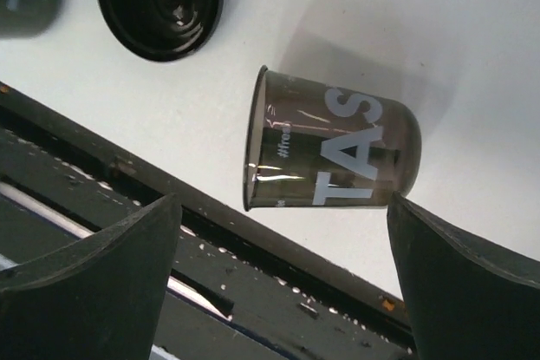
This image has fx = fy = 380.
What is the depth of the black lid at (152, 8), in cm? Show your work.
True size ≈ 8.3 cm
Endpoints: (100, 8), (221, 8)
Size in the image = 221 − 100 = 121 px
Distance from the camera = focal length × true size / size in the image = 380 × 8.3 / 121 = 26.1 cm
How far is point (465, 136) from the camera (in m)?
0.25
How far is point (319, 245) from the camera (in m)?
0.29
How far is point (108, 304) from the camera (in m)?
0.09
